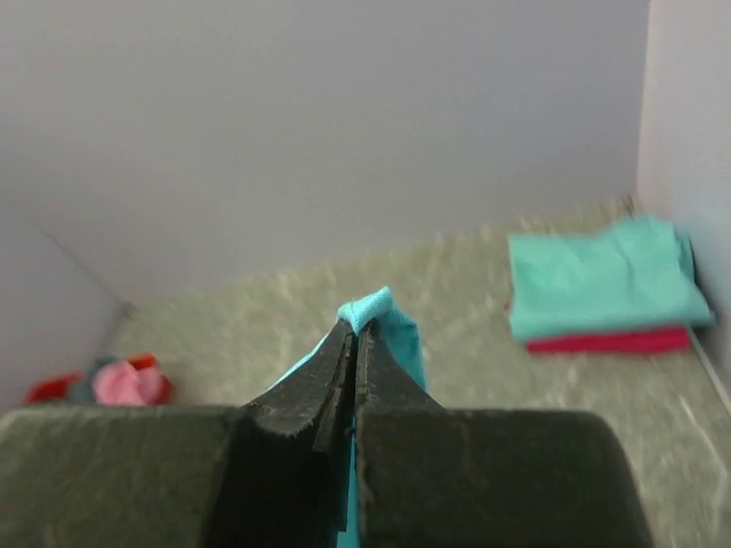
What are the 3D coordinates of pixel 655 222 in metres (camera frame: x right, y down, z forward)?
(0.410, -0.073, 0.650)

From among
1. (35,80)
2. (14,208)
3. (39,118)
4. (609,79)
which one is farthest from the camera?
(14,208)

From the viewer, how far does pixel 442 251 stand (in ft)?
2.850

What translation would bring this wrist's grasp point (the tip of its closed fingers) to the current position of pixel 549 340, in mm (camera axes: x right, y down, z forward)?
(258, 81, 496)

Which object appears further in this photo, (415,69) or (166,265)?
(166,265)

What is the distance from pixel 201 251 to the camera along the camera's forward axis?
38.81 inches

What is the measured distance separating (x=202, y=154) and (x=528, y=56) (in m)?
0.565

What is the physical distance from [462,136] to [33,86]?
0.712m

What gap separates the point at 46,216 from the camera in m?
0.939

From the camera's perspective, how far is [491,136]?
74.6 centimetres

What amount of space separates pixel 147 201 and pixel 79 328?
1.215 feet

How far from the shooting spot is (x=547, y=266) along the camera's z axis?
0.693m

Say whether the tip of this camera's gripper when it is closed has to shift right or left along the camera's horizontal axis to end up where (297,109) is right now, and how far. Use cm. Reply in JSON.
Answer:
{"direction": "left", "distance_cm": 12.1}

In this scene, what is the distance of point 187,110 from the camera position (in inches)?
29.30

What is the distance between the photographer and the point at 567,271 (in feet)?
2.196

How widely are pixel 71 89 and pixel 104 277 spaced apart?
0.488 meters

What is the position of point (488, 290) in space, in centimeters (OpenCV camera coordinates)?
(19.5, 3.2, 77.0)

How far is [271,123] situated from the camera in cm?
75.4

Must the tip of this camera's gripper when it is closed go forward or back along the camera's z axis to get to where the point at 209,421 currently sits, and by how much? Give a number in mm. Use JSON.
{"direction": "back", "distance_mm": 116}

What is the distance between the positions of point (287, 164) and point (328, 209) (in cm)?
11.9

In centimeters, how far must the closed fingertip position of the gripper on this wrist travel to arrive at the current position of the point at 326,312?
72.3

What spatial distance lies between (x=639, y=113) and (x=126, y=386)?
95.4 cm

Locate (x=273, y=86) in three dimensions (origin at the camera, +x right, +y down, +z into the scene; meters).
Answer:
(-0.160, -0.293, 0.705)

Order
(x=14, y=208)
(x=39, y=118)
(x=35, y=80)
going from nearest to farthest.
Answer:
(x=35, y=80) < (x=39, y=118) < (x=14, y=208)

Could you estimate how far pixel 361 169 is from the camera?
808mm

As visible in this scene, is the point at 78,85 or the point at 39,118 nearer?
the point at 78,85

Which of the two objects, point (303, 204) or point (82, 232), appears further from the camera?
point (82, 232)
